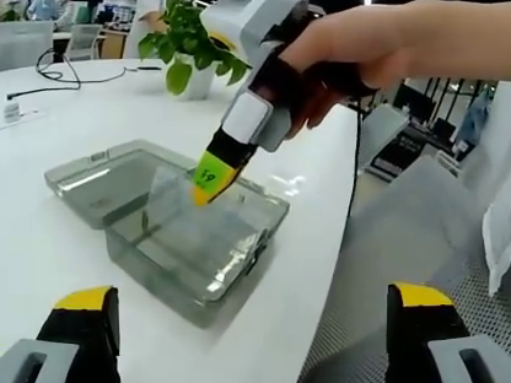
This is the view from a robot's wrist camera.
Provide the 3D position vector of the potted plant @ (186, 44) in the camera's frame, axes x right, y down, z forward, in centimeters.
(-17.2, -35.1, 61.9)
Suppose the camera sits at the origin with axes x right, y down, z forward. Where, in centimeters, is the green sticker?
(-2.6, -0.3, 18.1)
